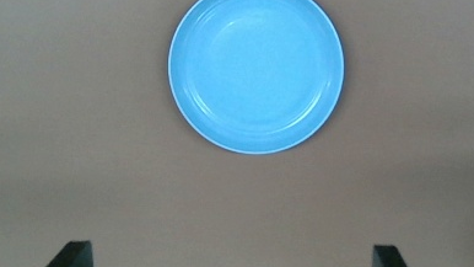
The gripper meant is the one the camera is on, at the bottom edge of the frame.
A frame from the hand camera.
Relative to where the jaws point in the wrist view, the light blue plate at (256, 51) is 0.051 m up.
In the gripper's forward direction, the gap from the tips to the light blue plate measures 0.399 m.
